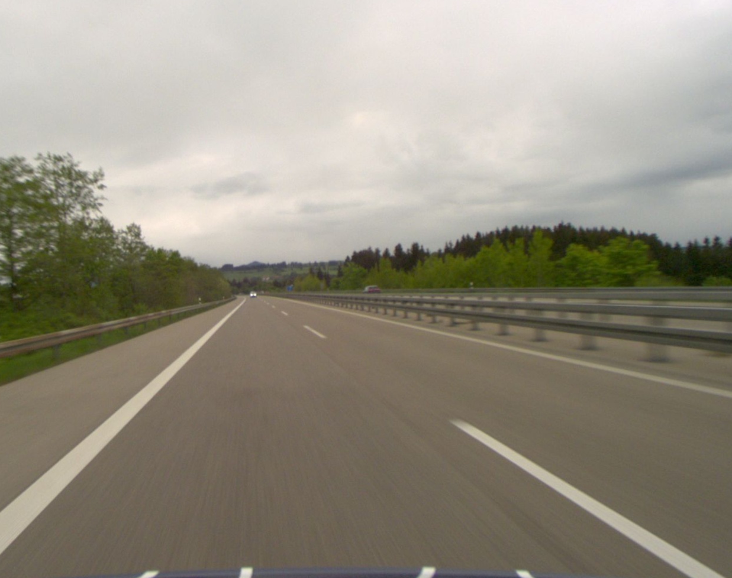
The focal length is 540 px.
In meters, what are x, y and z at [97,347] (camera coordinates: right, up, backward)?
(-8.80, -1.93, -16.19)

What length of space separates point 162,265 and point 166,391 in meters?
45.6

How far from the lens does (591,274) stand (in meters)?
57.7

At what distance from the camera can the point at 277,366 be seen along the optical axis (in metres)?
11.6

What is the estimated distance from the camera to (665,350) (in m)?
10.4

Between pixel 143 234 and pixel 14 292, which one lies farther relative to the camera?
pixel 143 234

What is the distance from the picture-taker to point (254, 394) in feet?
28.1

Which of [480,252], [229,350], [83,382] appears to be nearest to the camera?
[83,382]

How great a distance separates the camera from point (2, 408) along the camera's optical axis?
7387mm

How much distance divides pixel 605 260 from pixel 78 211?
158 ft

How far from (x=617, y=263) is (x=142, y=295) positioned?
43.0 meters

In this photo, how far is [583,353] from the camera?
12.9 m

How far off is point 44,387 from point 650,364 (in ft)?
37.4

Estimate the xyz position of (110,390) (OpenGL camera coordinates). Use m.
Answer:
(-4.56, -1.82, -8.83)

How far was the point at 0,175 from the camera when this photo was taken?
23.7m

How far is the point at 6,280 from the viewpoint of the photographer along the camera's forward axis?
24.0 metres

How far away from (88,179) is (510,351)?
29652mm

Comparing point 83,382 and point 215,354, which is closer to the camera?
point 83,382

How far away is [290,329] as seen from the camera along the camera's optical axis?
2201 centimetres

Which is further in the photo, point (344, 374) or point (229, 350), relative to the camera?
point (229, 350)

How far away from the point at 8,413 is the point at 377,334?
13.0 m

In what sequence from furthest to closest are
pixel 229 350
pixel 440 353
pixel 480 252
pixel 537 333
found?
pixel 480 252, pixel 537 333, pixel 229 350, pixel 440 353

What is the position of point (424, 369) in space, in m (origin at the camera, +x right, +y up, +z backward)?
(1.02, -1.58, -10.99)
